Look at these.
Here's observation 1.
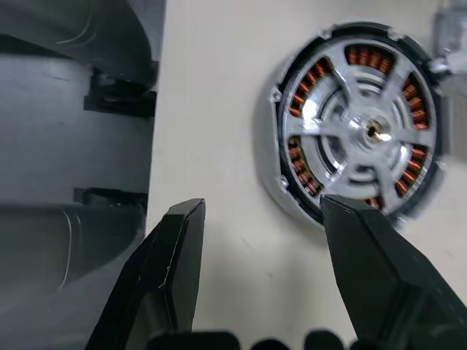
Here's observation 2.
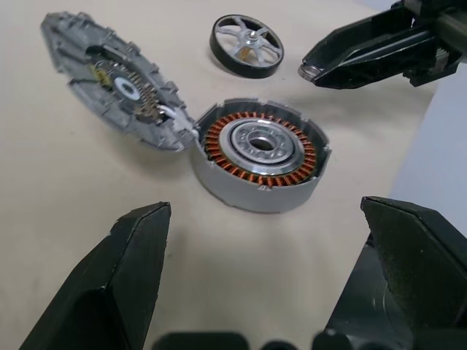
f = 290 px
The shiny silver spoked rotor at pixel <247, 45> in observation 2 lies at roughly 0.288 m from the camera.
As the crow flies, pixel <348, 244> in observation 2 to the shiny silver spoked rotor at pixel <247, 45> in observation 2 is 0.214 m.
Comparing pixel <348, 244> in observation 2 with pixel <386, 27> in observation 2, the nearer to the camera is pixel <348, 244> in observation 2.
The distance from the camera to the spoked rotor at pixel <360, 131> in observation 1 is 0.130 m.
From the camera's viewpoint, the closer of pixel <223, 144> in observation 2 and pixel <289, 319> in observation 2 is pixel <289, 319> in observation 2.
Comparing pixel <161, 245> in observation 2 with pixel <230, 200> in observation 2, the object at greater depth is pixel <230, 200> in observation 2.
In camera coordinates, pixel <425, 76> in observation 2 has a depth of 0.194 m.
